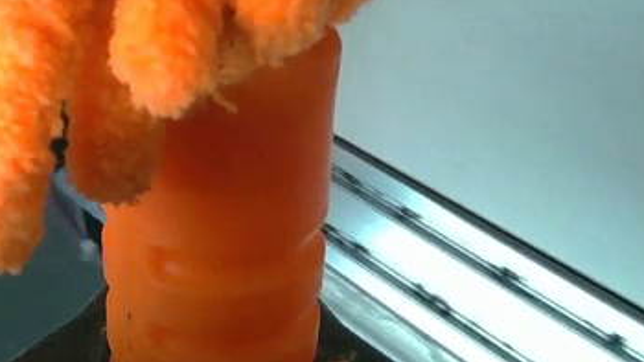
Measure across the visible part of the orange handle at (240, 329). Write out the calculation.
True span ~ 2.3 cm
Edge pixels: (109, 319), (315, 335)
Span in pixels = sqrt((315 - 109)**2 + (335 - 319)**2) = 207 px
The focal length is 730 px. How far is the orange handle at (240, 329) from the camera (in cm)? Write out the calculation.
Distance from the camera = focal length * true span / span in pixels = 730 * 2.3 / 207 = 8.1 cm
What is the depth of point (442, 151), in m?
0.366
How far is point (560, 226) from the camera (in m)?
0.331
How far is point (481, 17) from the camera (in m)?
0.358
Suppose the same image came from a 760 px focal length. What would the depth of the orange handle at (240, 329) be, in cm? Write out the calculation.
Distance from the camera = focal length * true span / span in pixels = 760 * 2.3 / 207 = 8.4 cm
